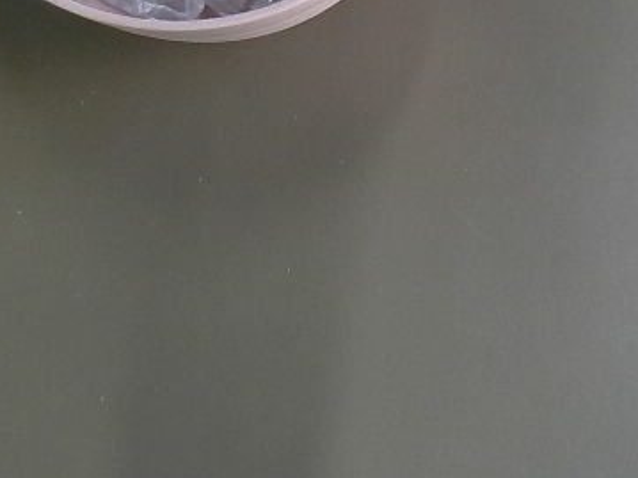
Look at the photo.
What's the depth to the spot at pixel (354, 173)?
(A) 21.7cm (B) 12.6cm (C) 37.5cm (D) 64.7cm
(C) 37.5cm
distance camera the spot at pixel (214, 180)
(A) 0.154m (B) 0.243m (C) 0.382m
(C) 0.382m
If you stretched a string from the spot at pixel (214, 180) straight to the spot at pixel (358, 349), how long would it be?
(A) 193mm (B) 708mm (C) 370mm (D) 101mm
(D) 101mm
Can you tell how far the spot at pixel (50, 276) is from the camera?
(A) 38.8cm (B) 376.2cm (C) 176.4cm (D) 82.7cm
(A) 38.8cm
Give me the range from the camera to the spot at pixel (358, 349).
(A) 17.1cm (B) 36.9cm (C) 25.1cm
(B) 36.9cm
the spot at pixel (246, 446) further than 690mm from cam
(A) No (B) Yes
(A) No
